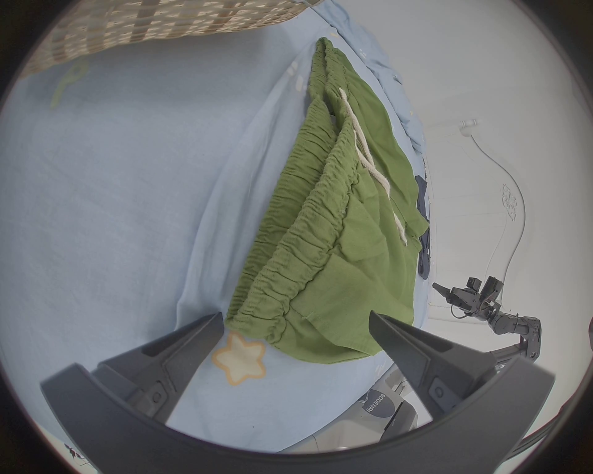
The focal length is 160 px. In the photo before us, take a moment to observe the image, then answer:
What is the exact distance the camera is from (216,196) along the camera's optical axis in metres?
0.078

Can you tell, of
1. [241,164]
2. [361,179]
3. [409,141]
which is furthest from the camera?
[409,141]

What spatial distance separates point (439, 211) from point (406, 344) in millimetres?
1158

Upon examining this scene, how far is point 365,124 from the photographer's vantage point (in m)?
0.152

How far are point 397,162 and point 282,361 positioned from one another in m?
0.278

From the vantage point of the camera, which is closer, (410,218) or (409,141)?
(410,218)

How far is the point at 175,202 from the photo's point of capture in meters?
0.065

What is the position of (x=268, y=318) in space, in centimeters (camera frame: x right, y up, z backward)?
(-1.5, -4.5, -8.2)

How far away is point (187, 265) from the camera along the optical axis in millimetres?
67

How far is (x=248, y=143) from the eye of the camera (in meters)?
0.090

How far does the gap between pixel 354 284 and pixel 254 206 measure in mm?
81

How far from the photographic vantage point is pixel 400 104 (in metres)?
0.476

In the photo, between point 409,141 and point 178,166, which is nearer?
point 178,166

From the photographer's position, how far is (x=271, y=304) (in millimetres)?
81

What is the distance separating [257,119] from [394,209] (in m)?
0.218

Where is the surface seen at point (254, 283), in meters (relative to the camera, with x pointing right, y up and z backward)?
(-0.021, -0.024, -0.080)

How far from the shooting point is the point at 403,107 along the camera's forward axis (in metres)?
0.489

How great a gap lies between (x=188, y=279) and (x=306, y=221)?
0.067 meters

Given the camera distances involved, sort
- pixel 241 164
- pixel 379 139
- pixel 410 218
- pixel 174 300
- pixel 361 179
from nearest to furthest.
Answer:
pixel 174 300
pixel 241 164
pixel 361 179
pixel 379 139
pixel 410 218

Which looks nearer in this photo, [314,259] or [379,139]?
[314,259]

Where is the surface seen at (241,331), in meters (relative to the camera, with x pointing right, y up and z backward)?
(-0.030, -0.051, -0.077)

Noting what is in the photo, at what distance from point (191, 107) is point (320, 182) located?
8.9 cm

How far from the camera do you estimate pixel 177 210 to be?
0.065 meters
